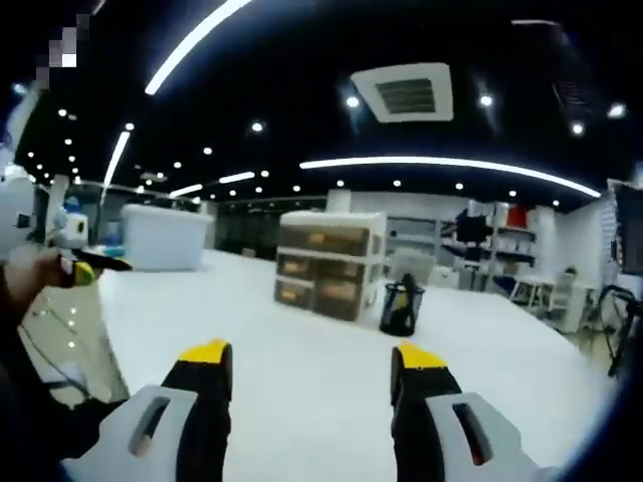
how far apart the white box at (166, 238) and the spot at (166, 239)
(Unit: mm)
Just about 4 mm.

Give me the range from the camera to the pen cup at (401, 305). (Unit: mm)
The pen cup at (401, 305) sits about 391 mm away.

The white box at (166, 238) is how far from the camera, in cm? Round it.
The camera is 68 cm from the white box at (166, 238).

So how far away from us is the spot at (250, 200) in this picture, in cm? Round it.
Depth: 610 cm.

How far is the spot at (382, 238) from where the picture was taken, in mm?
535 mm, roughly.

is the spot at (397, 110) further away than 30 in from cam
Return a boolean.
True

